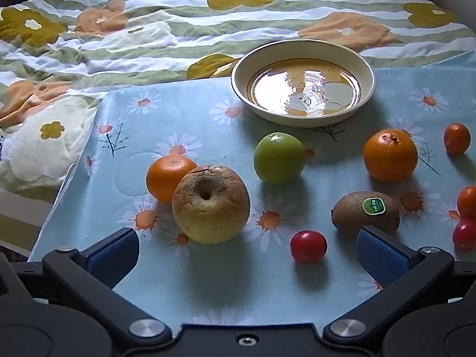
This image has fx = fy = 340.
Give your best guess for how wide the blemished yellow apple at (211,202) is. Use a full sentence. The blemished yellow apple at (211,202) has a width of 6.9 cm.
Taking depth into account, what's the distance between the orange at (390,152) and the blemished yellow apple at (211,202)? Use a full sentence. The segment joining the orange at (390,152) and the blemished yellow apple at (211,202) has a length of 18.6 cm.
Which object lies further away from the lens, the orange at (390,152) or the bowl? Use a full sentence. Comparing how far the orange at (390,152) and the bowl are from the camera, the farther is the bowl.
